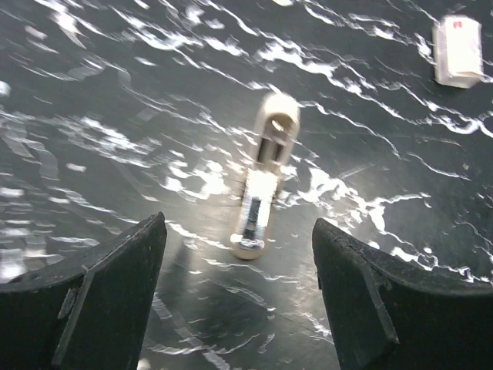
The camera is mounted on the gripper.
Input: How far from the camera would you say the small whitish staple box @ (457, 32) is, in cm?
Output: 25.4
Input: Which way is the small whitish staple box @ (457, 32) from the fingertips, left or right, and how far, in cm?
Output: right by 18.5
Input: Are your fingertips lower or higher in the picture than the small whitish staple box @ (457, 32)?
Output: lower
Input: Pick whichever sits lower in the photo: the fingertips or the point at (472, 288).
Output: the point at (472, 288)
